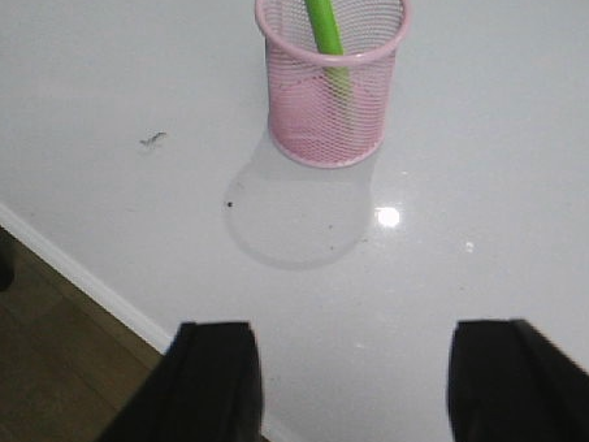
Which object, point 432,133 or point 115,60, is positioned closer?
point 432,133

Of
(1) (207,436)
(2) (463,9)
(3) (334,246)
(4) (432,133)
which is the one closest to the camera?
(1) (207,436)

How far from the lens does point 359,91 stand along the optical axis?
364mm

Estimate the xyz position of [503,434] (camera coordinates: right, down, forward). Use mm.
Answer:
(28, 28, 85)

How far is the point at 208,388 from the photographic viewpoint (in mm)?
94

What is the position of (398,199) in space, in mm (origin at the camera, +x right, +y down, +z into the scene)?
(67, -14, 405)

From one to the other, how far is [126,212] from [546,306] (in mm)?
257

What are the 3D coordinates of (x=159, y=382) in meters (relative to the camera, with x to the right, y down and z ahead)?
(-0.020, 0.023, 0.096)

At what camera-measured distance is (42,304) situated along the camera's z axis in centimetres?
125.4

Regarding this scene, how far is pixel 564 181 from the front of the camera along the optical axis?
1.352ft

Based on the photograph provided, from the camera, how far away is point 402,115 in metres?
0.444

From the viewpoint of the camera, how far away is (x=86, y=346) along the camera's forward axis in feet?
3.965

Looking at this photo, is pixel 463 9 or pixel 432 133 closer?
pixel 432 133

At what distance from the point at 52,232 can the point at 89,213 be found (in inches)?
0.89

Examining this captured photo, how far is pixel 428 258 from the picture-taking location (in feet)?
1.253

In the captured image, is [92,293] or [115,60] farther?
[115,60]

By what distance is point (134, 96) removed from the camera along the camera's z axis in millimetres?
452

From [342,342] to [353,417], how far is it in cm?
4.1

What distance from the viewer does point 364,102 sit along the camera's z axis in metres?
0.374

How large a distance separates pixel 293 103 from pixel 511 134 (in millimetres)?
161

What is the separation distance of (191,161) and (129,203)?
48 millimetres

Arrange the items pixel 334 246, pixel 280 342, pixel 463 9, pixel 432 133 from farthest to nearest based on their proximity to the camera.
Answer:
pixel 463 9 → pixel 432 133 → pixel 334 246 → pixel 280 342

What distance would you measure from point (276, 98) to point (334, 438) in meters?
0.196
